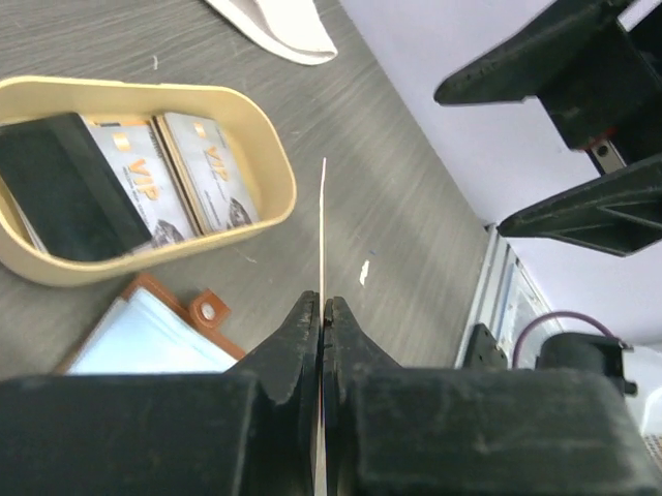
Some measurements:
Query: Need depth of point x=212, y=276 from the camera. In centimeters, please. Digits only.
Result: 30.2
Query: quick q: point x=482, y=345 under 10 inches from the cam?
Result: no
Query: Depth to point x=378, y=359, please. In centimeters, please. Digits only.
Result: 8.7
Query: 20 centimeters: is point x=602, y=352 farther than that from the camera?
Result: yes
